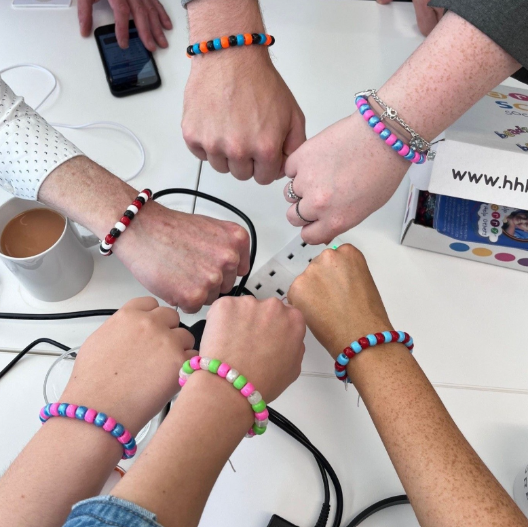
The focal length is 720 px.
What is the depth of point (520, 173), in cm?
57.2
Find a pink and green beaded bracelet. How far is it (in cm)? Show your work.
Pixel: (235, 383)
Endpoints: (193, 357), (268, 420)
Span in pixels = sqrt((268 - 193)^2 + (420 - 357)^2) = 98 px
Physical span: about 6.6 cm
Distance from the camera = focal length * physical span / span in pixels = 720 * 6.6 / 98 = 48.5 cm
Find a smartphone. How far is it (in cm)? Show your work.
Pixel: (126, 62)
Endpoints: (102, 26), (145, 91)
Span in pixels = sqrt((145 - 102)^2 + (91 - 26)^2) = 78 px
Physical span: about 8.1 cm
Distance from the camera = focal length * physical span / span in pixels = 720 * 8.1 / 78 = 74.8 cm
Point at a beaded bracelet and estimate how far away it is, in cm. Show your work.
Pixel: (93, 420)
Endpoints: (46, 404), (136, 445)
Span in pixels = sqrt((136 - 46)^2 + (445 - 404)^2) = 99 px
Physical span: about 6.6 cm
Distance from the camera = focal length * physical span / span in pixels = 720 * 6.6 / 99 = 48.0 cm
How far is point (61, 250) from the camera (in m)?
0.569
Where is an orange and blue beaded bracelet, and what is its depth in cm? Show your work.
Pixel: (230, 43)
Endpoints: (187, 49), (273, 36)
Span in pixels = sqrt((273 - 187)^2 + (49 - 36)^2) = 87 px
Physical span: about 7.2 cm
Distance from the camera = focal length * physical span / span in pixels = 720 * 7.2 / 87 = 59.6 cm
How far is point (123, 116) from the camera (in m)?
0.719
